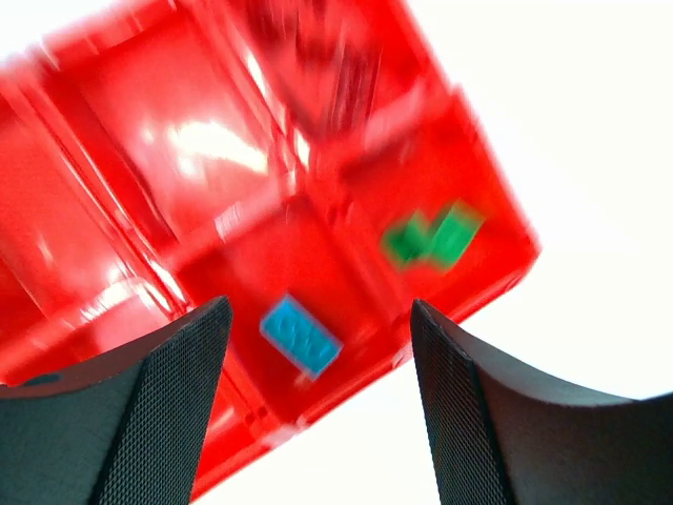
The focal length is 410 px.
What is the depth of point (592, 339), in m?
0.411
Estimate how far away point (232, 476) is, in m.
0.329
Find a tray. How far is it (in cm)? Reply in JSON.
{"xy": [126, 126], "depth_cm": 32.4}
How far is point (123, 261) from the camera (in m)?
0.262
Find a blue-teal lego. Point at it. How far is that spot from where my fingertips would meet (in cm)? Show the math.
Where the fingertips would meet: at (318, 304), depth ≈ 14.9 cm
Blue-teal lego: at (301, 336), depth ≈ 33.9 cm
Ahead = object depth − fingertip depth = 33.9 − 14.9 = 19.0 cm
Right of the fingertips ≈ -2.2 cm
Down from the fingertips ≈ 4.9 cm
Total distance = √(ahead² + right² + down²) = √(19.0² + (-2.2)² + 4.9²) = 19.7 cm
